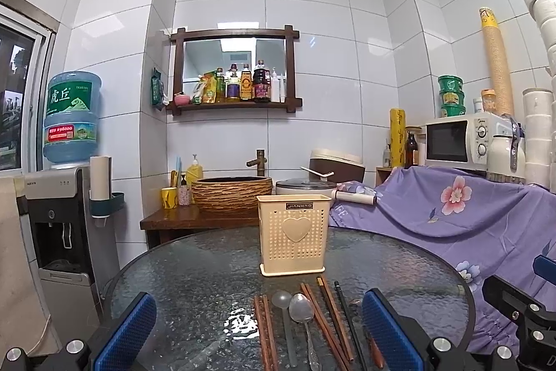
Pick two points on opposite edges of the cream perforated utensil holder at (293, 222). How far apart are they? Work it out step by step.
Real size ≈ 13.4 cm
Edges: (260, 236), (326, 233)
Apparent size = √((326 - 260)² + (236 - 233)²) = 66 px
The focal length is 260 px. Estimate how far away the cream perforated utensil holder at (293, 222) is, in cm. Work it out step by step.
Depth = focal length × real size / apparent size = 260 × 13.4 / 66 = 52.8 cm
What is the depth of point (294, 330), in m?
0.333
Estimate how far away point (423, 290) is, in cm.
40.6
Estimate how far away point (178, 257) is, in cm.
61.8
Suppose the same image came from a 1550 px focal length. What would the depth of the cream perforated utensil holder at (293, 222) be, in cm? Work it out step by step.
Depth = focal length × real size / apparent size = 1550 × 13.4 / 66 = 314.7 cm
